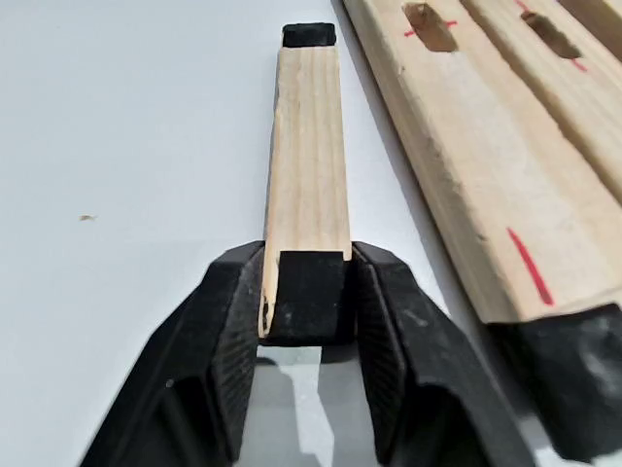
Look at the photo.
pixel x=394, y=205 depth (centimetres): 12
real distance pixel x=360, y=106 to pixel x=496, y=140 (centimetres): 6
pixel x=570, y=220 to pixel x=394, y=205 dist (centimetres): 5
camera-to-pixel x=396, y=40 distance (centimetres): 13
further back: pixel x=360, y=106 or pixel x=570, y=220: pixel x=360, y=106
